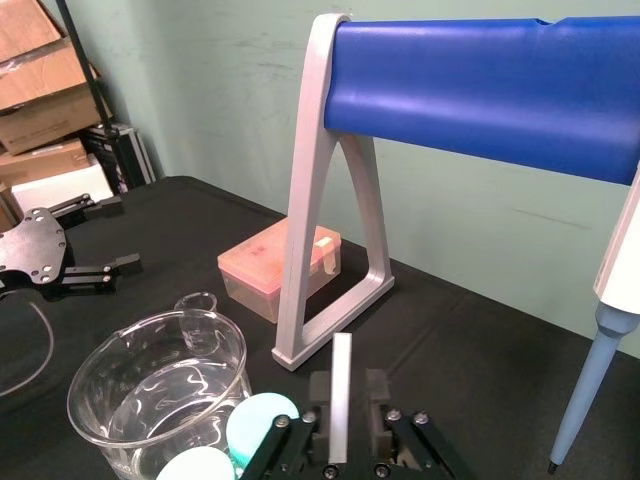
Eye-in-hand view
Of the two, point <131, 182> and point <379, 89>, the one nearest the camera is point <379, 89>.
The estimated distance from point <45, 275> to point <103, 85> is 1.608 metres.
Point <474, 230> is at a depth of 0.699 metres.
